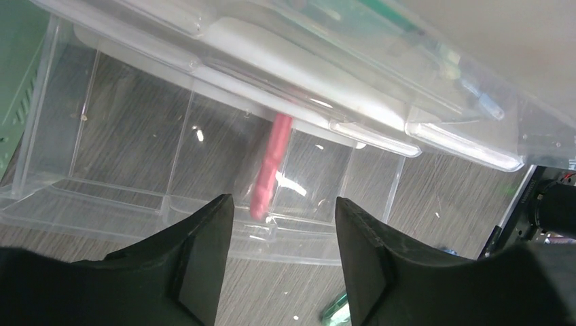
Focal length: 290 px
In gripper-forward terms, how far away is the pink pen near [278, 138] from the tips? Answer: Roughly 7.7 cm.
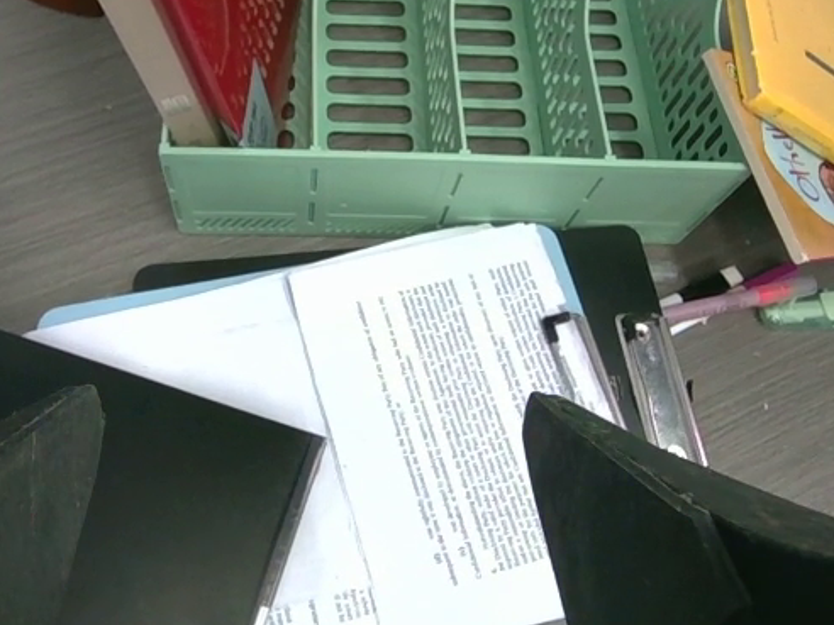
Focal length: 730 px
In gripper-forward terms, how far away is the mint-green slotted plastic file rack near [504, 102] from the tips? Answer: Roughly 35.9 cm.
